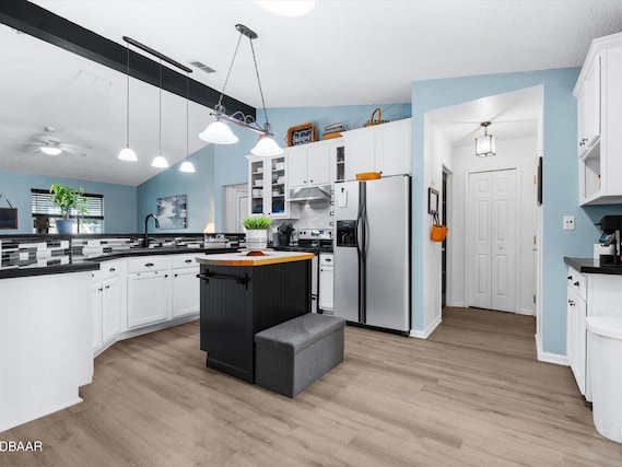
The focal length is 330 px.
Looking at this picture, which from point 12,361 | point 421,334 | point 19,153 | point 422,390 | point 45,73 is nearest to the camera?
point 12,361

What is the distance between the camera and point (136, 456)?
5.35ft

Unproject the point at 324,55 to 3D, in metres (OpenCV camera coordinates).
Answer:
(0.13, -1.75, 3.21)

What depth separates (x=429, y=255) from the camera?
3.78 meters

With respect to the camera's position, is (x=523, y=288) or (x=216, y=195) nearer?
(x=523, y=288)

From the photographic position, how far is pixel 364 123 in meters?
4.70

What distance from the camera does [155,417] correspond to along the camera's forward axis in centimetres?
199

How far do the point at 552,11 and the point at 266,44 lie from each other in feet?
7.46

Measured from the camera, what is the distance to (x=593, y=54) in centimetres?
224

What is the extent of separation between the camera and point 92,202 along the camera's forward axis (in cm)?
771

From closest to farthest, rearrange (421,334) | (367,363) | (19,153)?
1. (367,363)
2. (421,334)
3. (19,153)

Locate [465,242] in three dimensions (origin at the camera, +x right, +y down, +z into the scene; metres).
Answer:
(2.36, 0.14, 5.06)

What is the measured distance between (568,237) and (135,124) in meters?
6.54

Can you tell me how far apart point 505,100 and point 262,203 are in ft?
11.7

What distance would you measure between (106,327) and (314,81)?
11.3 feet

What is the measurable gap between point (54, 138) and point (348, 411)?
6527 millimetres

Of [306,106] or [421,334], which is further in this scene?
[306,106]

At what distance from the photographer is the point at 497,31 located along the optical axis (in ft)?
8.17

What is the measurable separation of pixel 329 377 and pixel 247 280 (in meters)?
0.99

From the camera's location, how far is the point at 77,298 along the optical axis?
2129 millimetres

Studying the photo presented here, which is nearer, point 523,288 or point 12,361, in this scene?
point 12,361

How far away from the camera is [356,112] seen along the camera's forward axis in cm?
478

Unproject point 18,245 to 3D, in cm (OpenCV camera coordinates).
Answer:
(-190, 8, 208)
